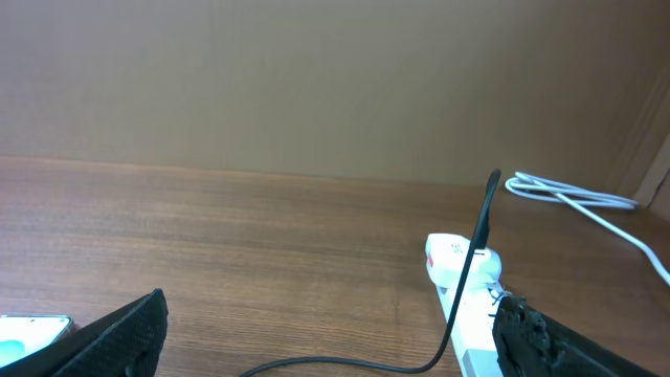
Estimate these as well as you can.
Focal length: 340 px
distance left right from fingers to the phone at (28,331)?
left 26.0 cm
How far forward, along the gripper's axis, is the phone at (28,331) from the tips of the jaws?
13.7 cm
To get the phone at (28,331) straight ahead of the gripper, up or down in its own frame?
down
